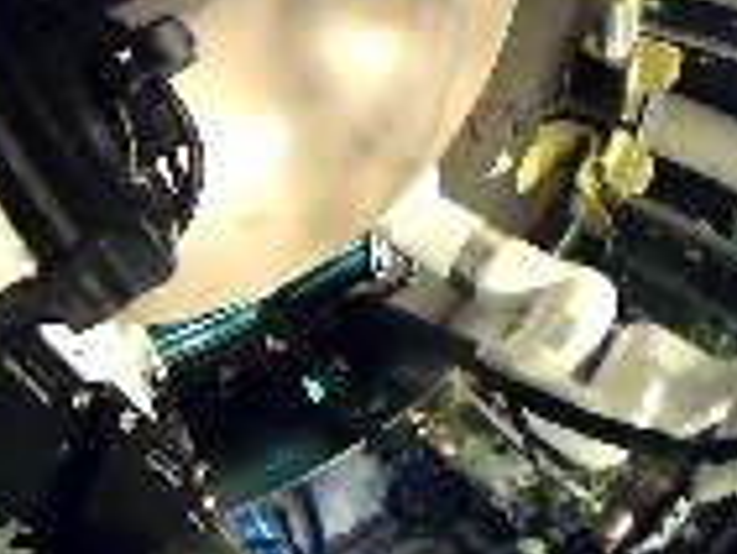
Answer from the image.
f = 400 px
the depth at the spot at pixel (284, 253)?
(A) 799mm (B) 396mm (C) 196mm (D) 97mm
B
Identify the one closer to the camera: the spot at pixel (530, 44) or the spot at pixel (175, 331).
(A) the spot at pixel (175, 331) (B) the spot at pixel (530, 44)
A
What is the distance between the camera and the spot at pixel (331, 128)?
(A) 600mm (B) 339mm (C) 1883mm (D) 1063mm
B
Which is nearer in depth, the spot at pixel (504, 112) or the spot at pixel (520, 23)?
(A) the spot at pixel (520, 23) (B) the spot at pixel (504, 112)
A
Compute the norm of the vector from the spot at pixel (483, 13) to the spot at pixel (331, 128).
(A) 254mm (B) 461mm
A
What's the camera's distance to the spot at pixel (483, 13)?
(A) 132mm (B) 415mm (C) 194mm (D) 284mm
B
